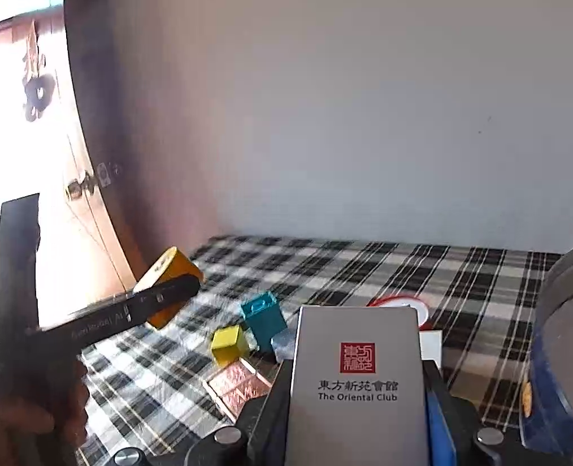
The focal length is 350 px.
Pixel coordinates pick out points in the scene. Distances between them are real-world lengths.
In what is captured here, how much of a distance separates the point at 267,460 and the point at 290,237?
506 mm

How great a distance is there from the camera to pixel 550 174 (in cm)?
28.3

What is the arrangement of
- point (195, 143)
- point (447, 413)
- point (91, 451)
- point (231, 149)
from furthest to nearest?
1. point (195, 143)
2. point (231, 149)
3. point (91, 451)
4. point (447, 413)

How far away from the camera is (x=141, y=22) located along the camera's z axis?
0.631 metres

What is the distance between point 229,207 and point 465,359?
52.0 cm

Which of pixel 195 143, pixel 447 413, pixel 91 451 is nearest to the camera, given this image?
pixel 447 413

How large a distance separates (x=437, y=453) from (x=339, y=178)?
0.421m

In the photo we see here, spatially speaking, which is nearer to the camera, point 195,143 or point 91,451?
point 91,451

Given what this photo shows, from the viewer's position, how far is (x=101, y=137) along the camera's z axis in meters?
0.750

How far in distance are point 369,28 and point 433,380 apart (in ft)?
1.300

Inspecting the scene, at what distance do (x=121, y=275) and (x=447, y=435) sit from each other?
0.924 meters

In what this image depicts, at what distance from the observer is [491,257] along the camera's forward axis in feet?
1.100

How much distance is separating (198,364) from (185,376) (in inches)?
0.71

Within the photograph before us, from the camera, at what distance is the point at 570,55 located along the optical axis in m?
0.221

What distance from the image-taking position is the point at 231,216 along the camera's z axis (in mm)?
661

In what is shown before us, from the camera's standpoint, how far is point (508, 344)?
0.699 ft

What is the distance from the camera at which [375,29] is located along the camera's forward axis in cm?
35.2

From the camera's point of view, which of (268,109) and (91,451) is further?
(268,109)

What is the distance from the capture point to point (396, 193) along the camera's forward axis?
420 millimetres

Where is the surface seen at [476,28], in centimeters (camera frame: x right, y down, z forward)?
(18.1, -22.3, 27.7)

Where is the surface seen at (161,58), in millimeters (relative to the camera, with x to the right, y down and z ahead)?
(-272, -364, 627)

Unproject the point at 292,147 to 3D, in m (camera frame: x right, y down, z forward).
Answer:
(0.007, -0.125, 0.503)

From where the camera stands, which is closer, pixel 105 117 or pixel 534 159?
pixel 534 159
